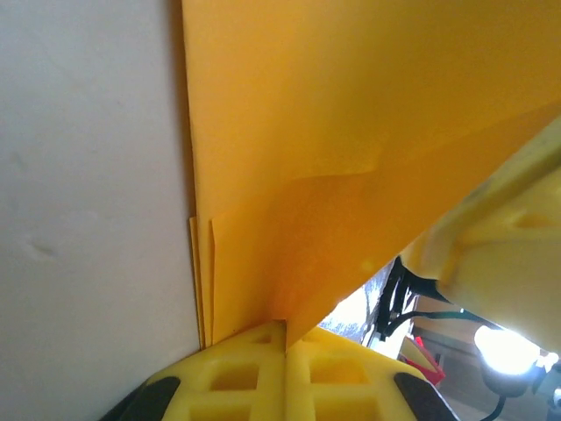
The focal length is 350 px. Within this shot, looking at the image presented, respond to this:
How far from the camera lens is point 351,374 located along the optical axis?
71 millimetres

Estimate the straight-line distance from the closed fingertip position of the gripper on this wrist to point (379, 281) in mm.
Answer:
217

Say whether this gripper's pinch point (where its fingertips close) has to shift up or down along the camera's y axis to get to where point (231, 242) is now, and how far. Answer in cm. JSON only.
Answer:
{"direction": "up", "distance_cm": 2.8}

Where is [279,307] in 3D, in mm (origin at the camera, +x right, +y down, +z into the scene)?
(0, 26, 92)

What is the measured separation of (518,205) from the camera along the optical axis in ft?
0.210

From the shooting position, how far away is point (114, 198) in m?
0.050

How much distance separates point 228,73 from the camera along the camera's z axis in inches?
2.29

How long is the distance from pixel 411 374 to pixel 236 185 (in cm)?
4.8

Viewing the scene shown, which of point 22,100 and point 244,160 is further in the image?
point 244,160

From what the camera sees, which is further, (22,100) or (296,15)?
(296,15)

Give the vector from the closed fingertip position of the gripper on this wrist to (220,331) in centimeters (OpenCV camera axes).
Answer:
(-1.5, -0.7, -1.6)

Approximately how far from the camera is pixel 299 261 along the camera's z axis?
0.280ft

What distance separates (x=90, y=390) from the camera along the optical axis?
5.3 centimetres

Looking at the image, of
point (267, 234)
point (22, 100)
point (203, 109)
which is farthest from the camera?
point (267, 234)

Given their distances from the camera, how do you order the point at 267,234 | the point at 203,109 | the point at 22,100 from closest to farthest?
1. the point at 22,100
2. the point at 203,109
3. the point at 267,234

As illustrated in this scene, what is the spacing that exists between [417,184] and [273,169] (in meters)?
0.031

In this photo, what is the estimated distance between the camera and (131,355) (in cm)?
5.9

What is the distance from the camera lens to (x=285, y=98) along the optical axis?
0.068m

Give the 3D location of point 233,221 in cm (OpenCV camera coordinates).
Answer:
(-1.0, 0.2, 7.1)

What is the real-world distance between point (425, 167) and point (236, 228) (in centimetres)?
4.3

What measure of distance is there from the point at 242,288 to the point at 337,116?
0.143ft

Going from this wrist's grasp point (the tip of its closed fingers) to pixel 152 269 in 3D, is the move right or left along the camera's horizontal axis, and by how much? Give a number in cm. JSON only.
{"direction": "left", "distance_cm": 2.4}

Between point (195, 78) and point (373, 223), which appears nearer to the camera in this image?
point (195, 78)

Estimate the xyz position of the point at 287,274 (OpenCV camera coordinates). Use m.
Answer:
(0.002, 0.016, 0.087)

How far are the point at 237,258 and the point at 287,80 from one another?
0.124 ft

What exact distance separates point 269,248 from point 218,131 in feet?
0.106

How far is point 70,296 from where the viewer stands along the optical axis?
0.047 m
